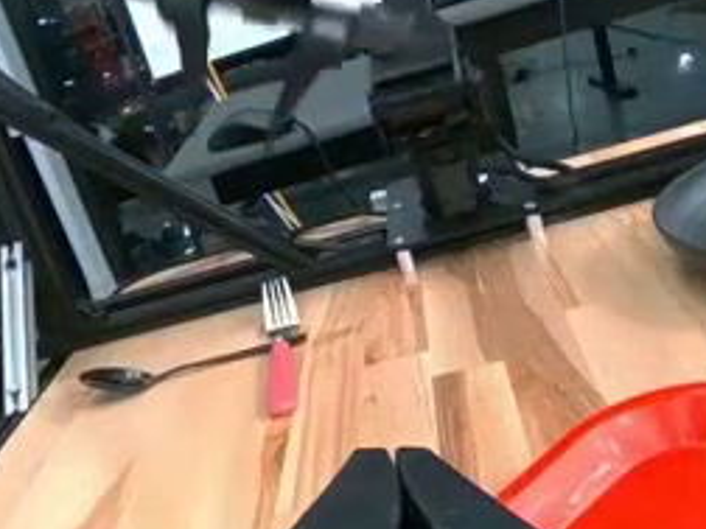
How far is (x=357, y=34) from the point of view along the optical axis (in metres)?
0.568

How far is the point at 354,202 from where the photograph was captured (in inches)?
41.87

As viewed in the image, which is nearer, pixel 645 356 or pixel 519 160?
pixel 645 356

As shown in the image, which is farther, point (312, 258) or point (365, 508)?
point (312, 258)

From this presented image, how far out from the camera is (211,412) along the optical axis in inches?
23.39

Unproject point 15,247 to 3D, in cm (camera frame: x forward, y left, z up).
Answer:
(76.8, 28.9, 1.4)

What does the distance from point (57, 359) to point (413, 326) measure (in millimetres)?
348

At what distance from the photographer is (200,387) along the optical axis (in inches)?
25.24

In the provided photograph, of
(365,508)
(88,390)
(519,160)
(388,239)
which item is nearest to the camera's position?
(365,508)

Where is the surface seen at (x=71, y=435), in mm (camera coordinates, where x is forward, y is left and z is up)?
(625, 198, -120)

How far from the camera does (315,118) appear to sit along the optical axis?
1163mm

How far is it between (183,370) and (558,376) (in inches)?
11.60

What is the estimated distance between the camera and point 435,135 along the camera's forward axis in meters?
0.745

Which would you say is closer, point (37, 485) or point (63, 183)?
point (37, 485)

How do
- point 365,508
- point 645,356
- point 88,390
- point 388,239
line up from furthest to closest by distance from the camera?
point 388,239
point 88,390
point 645,356
point 365,508

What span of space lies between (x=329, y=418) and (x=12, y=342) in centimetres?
33.1

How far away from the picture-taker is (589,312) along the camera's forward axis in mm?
577

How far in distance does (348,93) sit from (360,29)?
26.18 inches

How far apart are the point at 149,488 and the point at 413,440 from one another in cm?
15.9

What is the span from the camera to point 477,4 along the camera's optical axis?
3.710 feet

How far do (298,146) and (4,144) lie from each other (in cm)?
44.2

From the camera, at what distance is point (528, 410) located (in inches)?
19.17

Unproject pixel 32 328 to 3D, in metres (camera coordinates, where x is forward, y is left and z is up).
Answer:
(0.755, 0.271, -0.055)
